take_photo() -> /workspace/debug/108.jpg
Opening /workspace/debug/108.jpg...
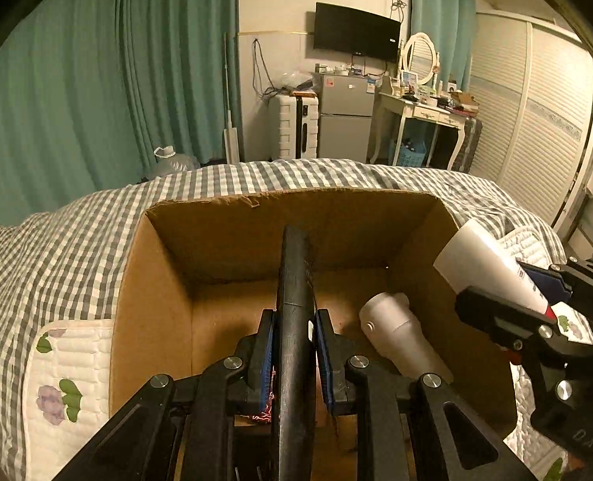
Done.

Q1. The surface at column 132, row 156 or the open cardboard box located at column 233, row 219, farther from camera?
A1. The surface at column 132, row 156.

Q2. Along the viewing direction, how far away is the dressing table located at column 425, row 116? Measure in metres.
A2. Approx. 1.48 m.

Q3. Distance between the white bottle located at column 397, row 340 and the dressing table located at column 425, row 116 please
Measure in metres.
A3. Approx. 1.90 m.

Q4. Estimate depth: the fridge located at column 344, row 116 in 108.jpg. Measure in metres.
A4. Approx. 1.51 m.

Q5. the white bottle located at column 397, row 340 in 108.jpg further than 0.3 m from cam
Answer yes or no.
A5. No.

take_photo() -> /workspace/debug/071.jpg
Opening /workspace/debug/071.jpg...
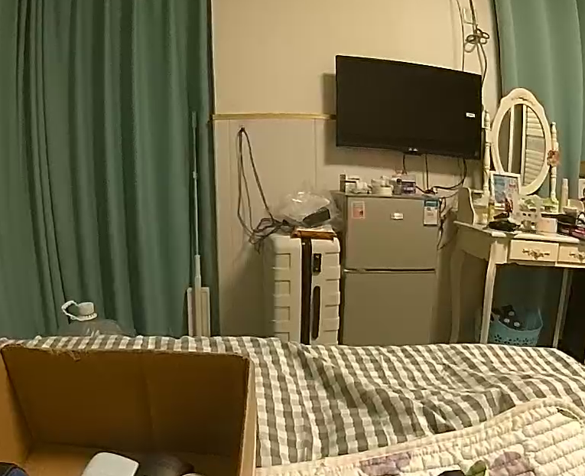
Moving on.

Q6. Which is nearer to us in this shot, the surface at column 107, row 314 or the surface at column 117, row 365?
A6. The surface at column 117, row 365.

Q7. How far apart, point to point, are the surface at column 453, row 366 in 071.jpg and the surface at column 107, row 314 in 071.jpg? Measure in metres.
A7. Approx. 2.03 m.

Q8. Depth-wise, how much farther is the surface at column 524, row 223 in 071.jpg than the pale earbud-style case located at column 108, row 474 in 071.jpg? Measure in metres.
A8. Approx. 1.61 m.

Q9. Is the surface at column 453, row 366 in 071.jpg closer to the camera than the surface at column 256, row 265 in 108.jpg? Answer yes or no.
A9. No.

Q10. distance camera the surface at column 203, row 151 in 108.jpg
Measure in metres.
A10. Approx. 1.85 m.

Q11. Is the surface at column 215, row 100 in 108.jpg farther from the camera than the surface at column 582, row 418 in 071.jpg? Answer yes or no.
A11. Yes.

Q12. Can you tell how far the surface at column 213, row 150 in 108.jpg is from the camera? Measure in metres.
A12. Approx. 1.90 m.

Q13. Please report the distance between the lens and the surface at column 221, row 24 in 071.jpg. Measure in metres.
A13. Approx. 2.10 m.

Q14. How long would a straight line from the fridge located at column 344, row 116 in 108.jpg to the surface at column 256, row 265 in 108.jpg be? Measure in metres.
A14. Approx. 1.62 m.

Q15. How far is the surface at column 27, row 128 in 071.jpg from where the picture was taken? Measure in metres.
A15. Approx. 2.01 m.

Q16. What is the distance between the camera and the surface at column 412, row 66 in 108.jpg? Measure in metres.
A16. Approx. 1.51 m.

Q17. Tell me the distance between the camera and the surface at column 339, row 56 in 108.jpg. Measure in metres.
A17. Approx. 1.48 m.

